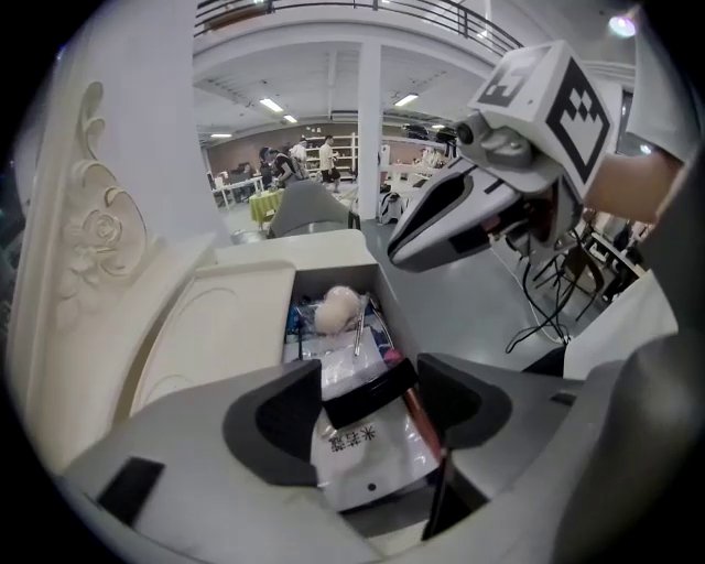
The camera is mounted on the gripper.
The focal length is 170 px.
How far is the reddish pencil located at <420, 418> from where the picture was taken, in mm? Digits only.
106
Estimate depth: the pale puff located at <334, 312>. In mm, please. Digits only.
167
i need the depth for the surface at <378, 236>
In mm, please. Digits only.
2007
